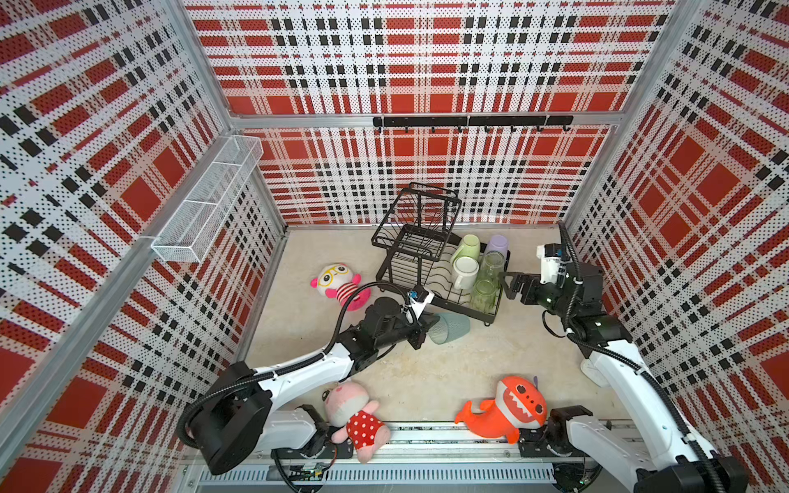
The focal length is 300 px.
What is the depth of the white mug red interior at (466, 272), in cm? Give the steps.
Endpoints: (466, 256), (466, 288)
Actual span ≈ 10.6 cm
Apparent span = 288 - 256 = 32 px
Distance = focal length · actual span / apparent span = 300 · 10.6 / 32 = 99.4 cm
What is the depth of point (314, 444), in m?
0.64
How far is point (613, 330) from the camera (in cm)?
53.0
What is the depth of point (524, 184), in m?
1.14
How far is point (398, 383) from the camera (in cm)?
85.2
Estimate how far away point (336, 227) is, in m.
1.32
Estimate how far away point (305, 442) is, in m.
0.63
